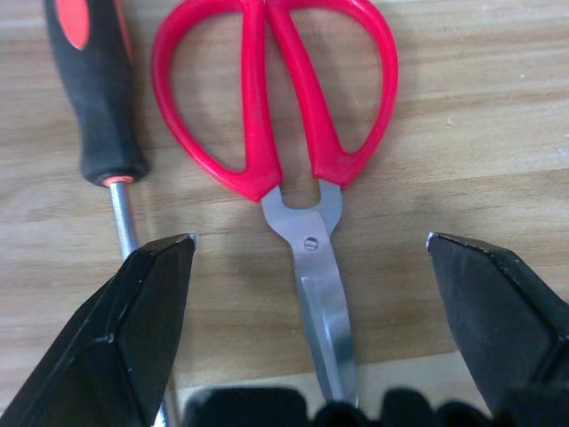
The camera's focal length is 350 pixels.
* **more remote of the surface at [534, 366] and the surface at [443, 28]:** surface at [443, 28]
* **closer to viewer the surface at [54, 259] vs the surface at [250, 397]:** surface at [250, 397]
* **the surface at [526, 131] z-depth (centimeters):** 13
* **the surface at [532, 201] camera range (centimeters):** 12
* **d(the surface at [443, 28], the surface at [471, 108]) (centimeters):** 4
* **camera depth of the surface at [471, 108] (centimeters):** 13
